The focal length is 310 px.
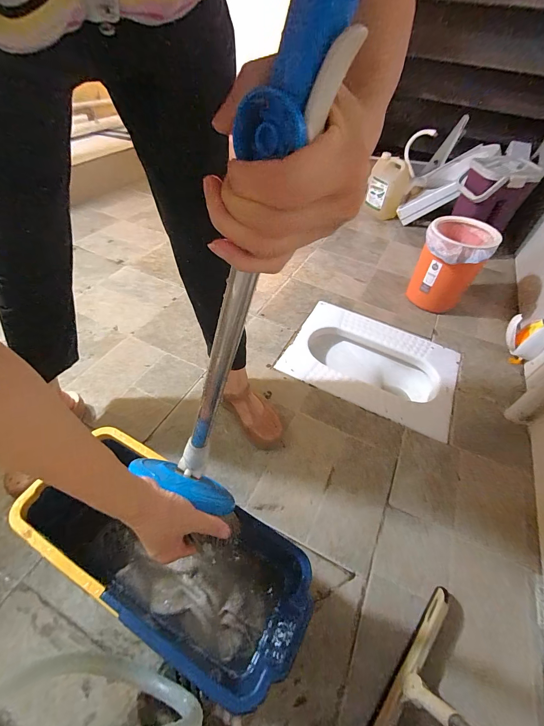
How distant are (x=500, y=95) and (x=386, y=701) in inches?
95.05

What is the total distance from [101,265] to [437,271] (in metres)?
1.224

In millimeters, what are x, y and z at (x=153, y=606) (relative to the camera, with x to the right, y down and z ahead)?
(-197, 408, 519)

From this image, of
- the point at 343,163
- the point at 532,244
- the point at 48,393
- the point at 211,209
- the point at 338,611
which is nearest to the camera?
the point at 343,163

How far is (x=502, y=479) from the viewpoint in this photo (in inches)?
30.44

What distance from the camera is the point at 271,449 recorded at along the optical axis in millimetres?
793

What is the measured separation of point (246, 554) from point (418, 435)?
0.562 m

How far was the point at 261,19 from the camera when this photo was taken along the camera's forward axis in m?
0.619

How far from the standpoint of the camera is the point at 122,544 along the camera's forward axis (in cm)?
57.1

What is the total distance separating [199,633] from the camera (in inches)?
19.71

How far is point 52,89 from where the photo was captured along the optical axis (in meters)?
0.478

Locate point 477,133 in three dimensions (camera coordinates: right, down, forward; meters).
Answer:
(1.133, -1.257, 1.730)

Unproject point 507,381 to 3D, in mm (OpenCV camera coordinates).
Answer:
(759, 63, 995)

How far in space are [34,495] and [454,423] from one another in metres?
0.976

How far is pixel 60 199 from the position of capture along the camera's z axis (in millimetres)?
561

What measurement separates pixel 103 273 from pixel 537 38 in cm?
224.4

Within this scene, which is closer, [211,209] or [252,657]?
[211,209]

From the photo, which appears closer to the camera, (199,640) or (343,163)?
(343,163)

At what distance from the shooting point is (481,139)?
176.0 cm

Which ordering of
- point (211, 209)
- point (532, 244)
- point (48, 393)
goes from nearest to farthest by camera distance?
point (211, 209) → point (48, 393) → point (532, 244)

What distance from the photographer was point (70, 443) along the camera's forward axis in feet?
1.002

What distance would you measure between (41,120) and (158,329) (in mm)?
626
